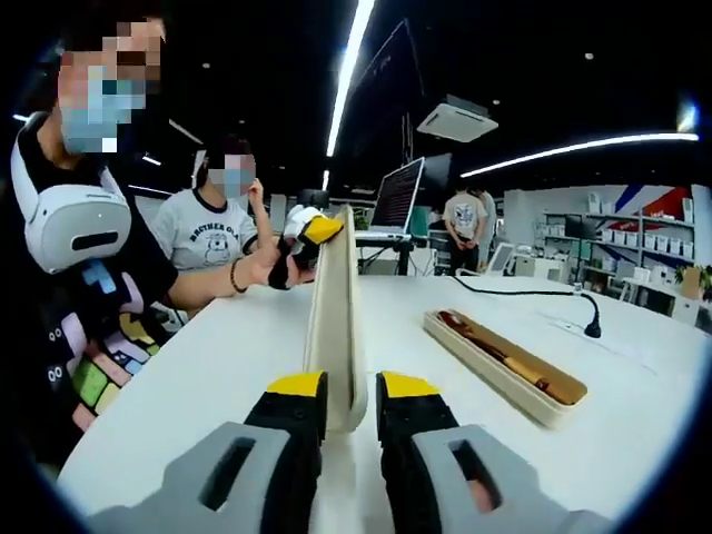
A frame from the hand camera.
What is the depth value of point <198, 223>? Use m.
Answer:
That's 0.549 m.
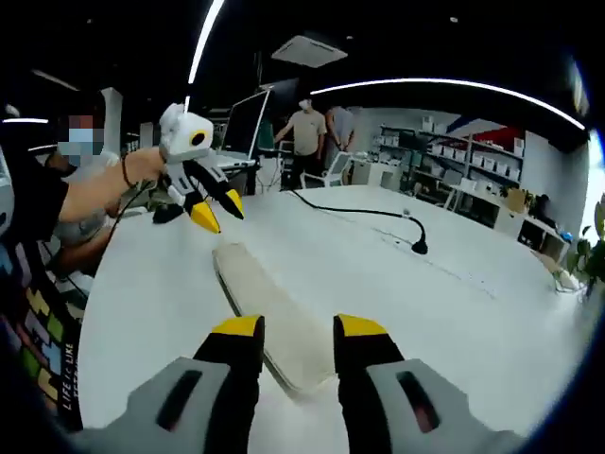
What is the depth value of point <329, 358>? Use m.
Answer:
That's 0.143 m.
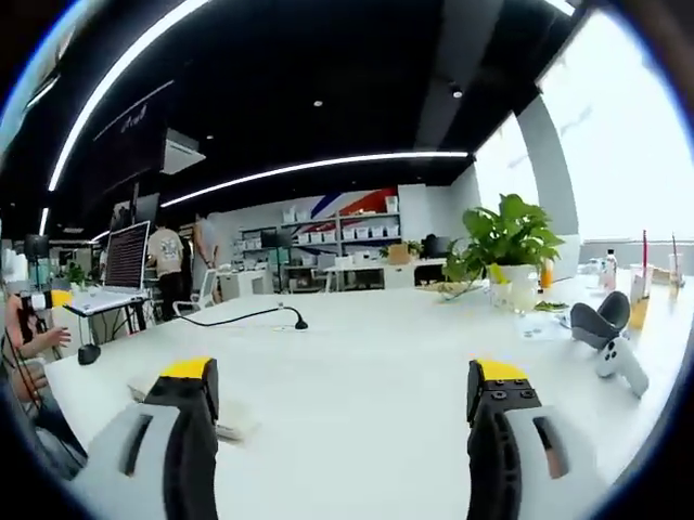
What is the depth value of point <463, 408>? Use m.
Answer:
That's 0.209 m.
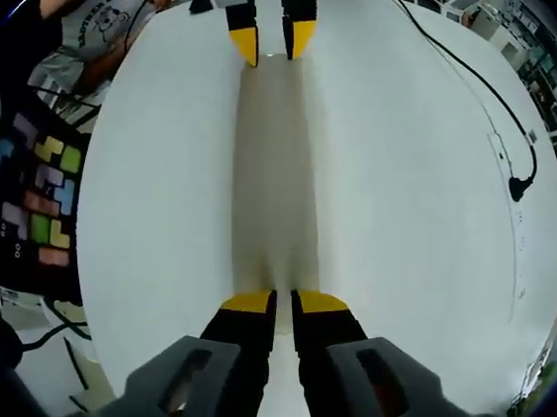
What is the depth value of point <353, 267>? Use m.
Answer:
That's 0.151 m.
